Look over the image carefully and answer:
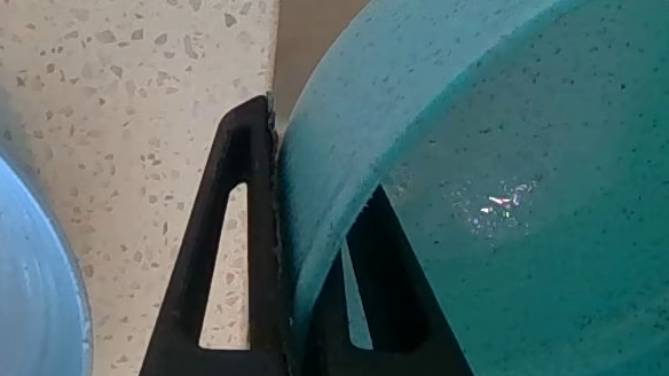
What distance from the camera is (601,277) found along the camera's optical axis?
16.7 cm

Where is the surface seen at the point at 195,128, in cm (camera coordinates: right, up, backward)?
(-4.6, 1.9, -23.9)

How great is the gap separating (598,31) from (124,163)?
0.489 feet

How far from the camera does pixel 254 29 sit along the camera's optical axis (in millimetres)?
232

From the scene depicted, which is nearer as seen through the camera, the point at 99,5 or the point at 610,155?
the point at 610,155

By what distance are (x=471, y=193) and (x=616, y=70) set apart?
36 millimetres

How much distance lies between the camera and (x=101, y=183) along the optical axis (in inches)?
9.27

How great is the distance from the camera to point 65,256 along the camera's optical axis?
202mm

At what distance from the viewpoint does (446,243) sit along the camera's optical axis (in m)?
0.163

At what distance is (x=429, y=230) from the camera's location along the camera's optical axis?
0.530 ft

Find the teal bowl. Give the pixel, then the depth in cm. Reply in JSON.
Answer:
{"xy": [616, 196], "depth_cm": 16.3}

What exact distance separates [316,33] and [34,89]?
0.267 m

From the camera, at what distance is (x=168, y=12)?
0.722 feet

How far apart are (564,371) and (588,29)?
0.235 ft

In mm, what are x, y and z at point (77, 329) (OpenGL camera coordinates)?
(-77, -43, -215)

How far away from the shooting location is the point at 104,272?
0.249 meters
